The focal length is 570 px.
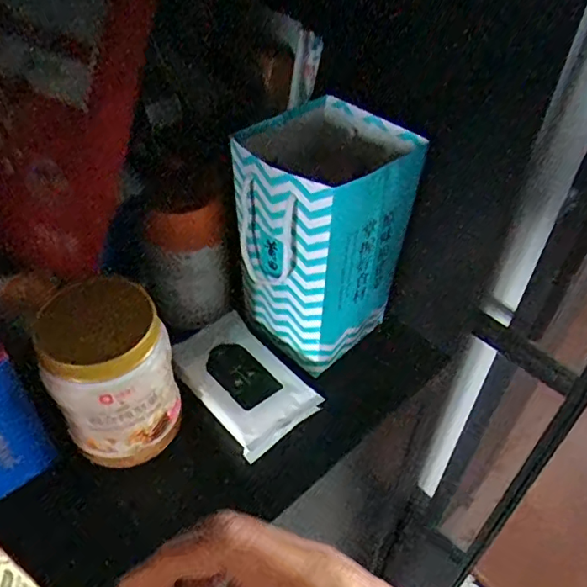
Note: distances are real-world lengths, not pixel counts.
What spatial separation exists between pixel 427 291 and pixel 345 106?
242 mm

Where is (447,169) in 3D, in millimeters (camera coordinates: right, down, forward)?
(142, -114, 525)

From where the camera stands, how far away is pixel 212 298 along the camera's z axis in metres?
0.61

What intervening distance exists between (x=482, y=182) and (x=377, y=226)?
10.7 centimetres

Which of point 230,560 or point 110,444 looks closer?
point 230,560

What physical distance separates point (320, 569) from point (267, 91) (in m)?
0.45

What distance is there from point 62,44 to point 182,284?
0.25 meters

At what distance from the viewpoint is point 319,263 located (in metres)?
0.48

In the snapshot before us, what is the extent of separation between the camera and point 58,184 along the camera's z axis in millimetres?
459

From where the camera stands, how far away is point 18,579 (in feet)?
0.65

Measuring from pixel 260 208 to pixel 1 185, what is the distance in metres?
0.21

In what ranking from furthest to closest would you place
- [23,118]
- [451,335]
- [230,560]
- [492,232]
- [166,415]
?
[451,335], [492,232], [166,415], [23,118], [230,560]

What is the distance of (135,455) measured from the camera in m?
0.50

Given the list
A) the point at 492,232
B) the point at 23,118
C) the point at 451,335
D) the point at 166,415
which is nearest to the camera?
the point at 23,118

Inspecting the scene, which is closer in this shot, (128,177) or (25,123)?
(25,123)

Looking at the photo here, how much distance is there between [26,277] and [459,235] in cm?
41.0

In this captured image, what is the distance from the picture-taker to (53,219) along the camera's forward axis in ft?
1.52

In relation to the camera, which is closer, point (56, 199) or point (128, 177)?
point (56, 199)

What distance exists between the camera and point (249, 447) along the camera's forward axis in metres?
0.51

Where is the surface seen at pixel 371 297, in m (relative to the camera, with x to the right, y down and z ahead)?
(0.076, 0.004, 0.559)

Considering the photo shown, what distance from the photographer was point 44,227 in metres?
0.47

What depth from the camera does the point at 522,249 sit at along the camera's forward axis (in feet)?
1.87

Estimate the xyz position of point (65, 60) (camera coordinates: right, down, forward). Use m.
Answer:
(-0.169, -0.173, 0.422)
